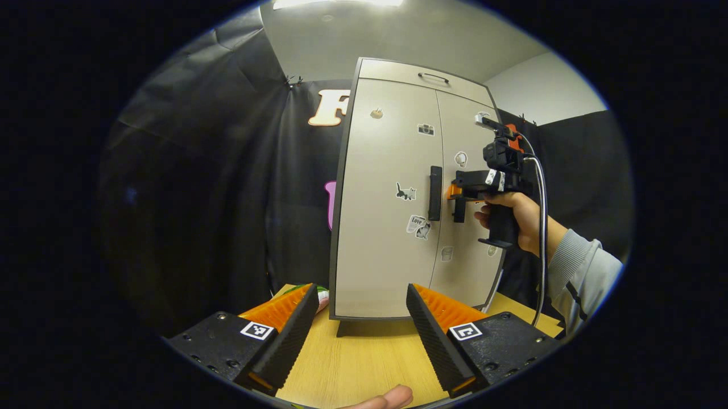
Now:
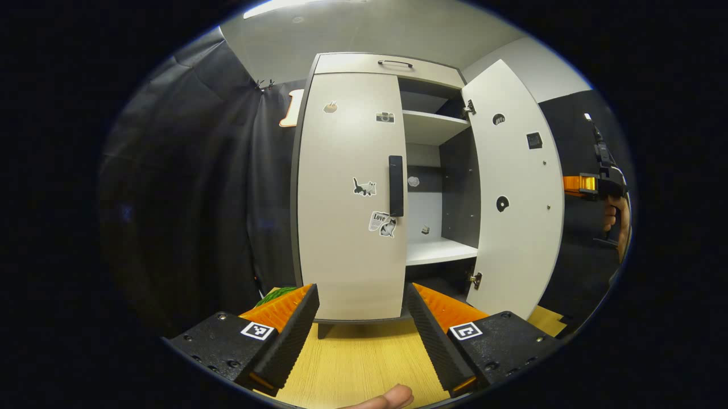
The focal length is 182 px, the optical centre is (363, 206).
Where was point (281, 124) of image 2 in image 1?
[310, 122]
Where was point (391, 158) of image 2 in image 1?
[433, 168]
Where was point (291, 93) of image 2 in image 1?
[321, 92]
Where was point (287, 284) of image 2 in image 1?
[299, 282]
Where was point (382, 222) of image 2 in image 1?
[418, 225]
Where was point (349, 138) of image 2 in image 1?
[394, 145]
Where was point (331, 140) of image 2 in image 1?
[378, 144]
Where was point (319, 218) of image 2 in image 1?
[362, 218]
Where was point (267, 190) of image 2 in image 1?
[290, 186]
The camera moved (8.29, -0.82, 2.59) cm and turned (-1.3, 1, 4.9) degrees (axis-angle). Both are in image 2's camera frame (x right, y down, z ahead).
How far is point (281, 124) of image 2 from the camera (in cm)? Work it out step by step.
Match in image 1: (310, 122)
Lens distortion: too large to triangulate
Depth: about 72.6 cm
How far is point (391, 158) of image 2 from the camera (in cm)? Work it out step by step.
Match in image 1: (433, 168)
Lens distortion: too large to triangulate
Depth: about 34.9 cm
